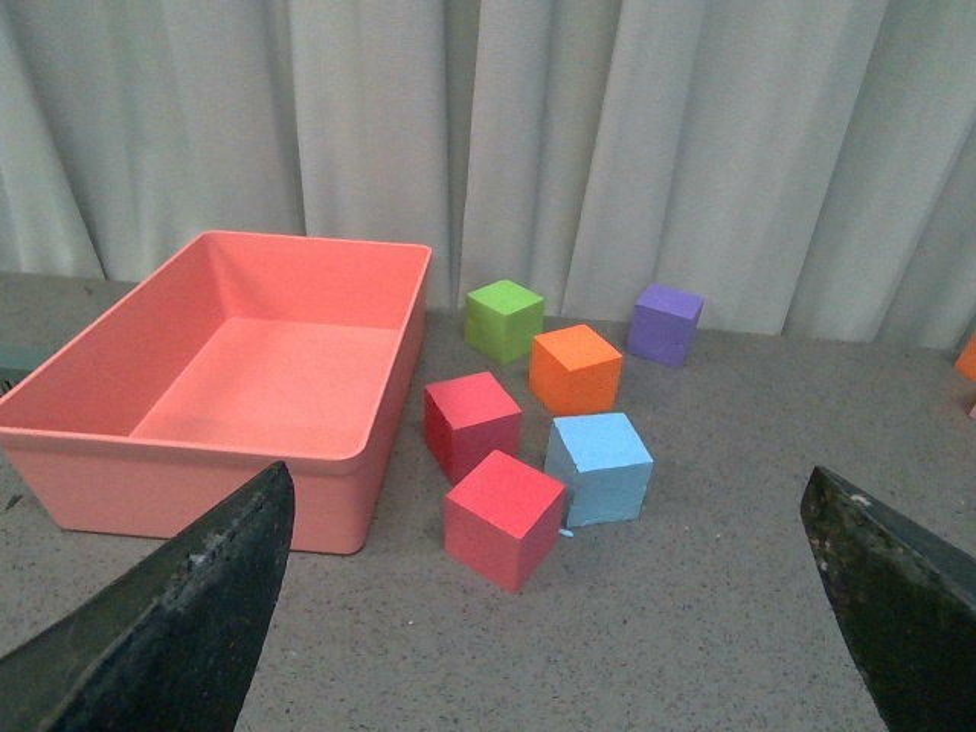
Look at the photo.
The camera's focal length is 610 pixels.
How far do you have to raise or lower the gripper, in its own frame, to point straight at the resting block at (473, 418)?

Shift 19.5 centimeters down.

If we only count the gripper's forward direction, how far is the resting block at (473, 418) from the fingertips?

That'd be 31.3 centimeters.

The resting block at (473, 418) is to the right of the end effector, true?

no

